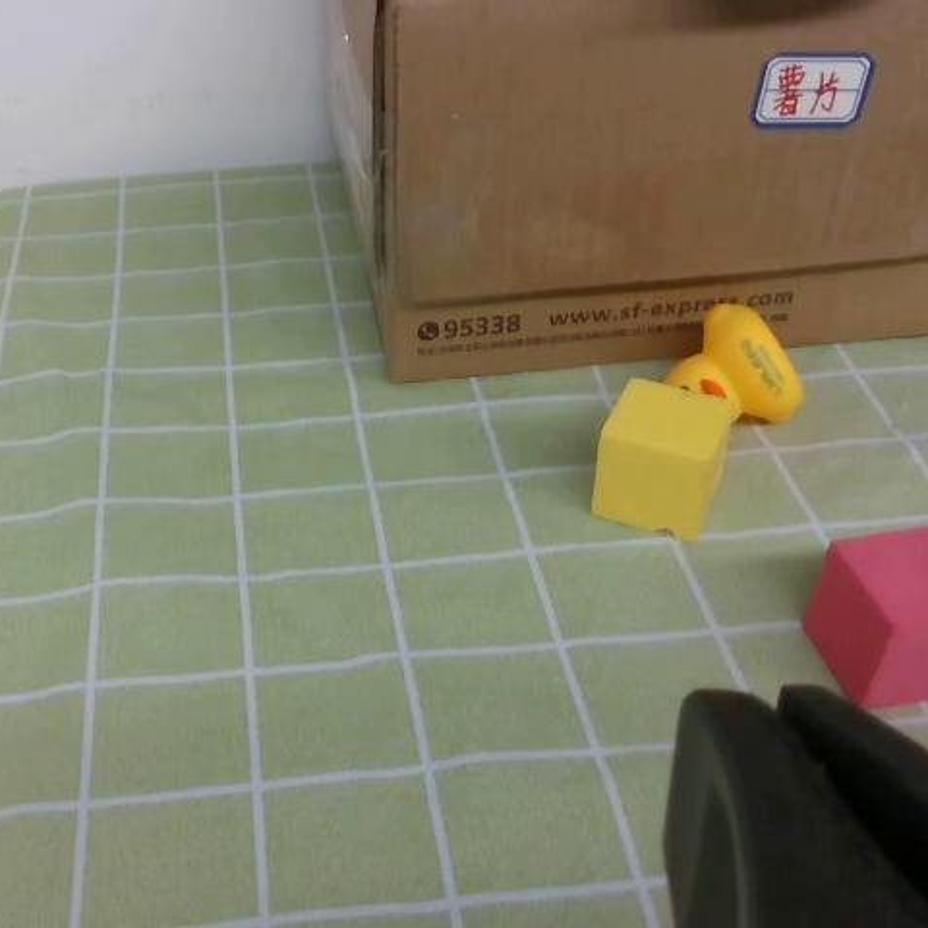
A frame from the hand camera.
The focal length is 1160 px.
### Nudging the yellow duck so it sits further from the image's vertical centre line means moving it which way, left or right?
right

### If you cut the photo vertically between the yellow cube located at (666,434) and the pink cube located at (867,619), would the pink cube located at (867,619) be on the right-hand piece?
yes

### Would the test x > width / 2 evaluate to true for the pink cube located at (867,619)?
yes

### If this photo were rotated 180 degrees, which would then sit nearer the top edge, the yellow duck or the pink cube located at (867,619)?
the pink cube

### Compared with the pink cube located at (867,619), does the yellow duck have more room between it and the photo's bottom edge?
yes

